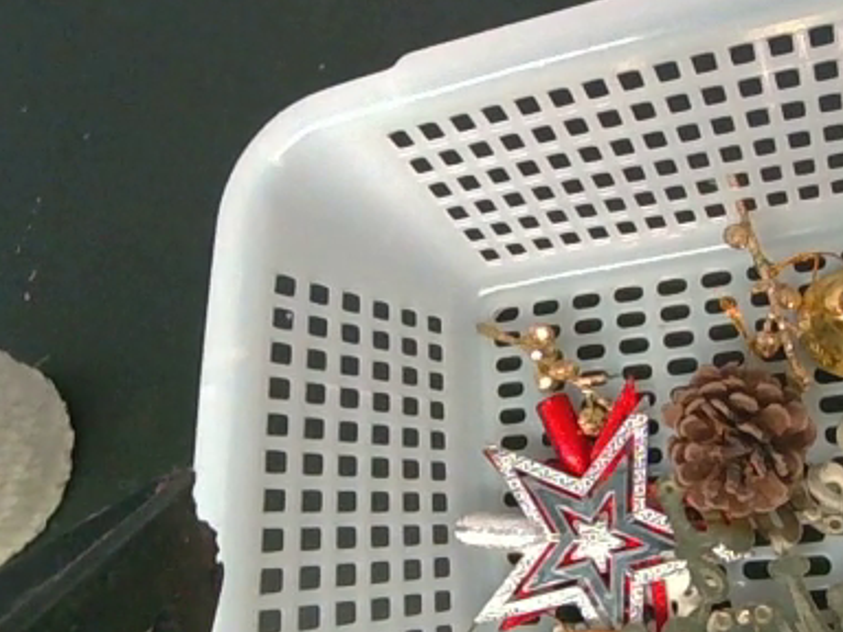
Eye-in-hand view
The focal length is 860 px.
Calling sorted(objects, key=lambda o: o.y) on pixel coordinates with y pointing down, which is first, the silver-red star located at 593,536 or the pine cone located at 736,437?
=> the pine cone
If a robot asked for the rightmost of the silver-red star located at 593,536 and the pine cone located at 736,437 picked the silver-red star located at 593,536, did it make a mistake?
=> yes
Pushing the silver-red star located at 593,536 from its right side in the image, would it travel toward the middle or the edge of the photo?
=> the middle
